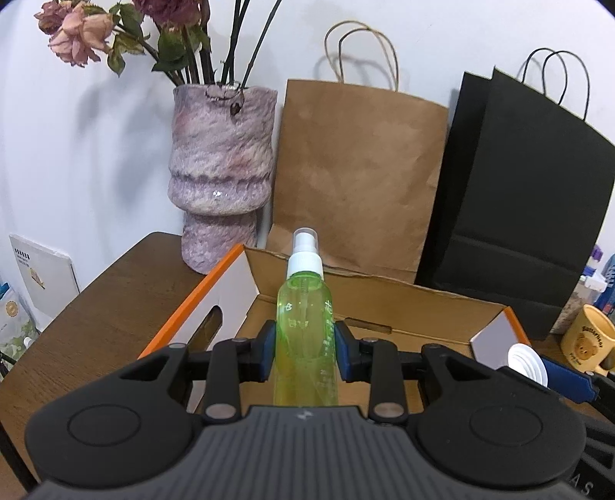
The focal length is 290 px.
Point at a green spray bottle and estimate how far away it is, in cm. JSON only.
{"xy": [306, 331], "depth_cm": 13.3}
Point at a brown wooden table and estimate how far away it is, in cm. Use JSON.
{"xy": [96, 327], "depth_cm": 25.5}
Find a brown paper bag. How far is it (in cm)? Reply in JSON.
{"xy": [354, 177], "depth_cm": 33.5}
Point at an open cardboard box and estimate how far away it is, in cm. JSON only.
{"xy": [384, 304], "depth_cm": 32.0}
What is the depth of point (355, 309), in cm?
33.1
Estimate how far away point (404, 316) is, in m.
0.321
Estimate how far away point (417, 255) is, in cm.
35.7
